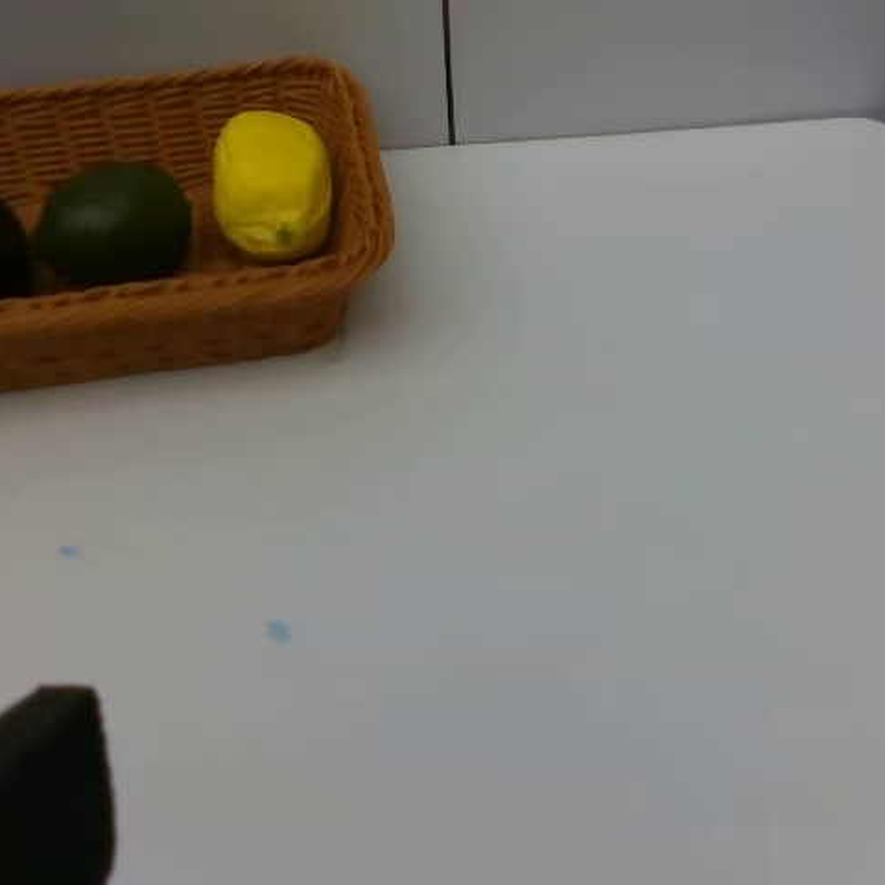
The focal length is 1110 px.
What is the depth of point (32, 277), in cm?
54.7
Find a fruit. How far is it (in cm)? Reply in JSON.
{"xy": [115, 225], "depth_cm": 52.1}
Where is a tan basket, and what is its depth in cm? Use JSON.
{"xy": [11, 142], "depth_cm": 59.8}
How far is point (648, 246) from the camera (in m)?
0.61
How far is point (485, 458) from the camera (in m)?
0.51
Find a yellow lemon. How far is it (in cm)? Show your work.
Pixel: (273, 188)
Opposite edges: (214, 186), (330, 186)
Size in the image = 330 - 214 = 116 px
True size ~ 5.6 cm
Depth = focal length * true size / size in the image = 1110 * 5.6 / 116 = 53.6 cm
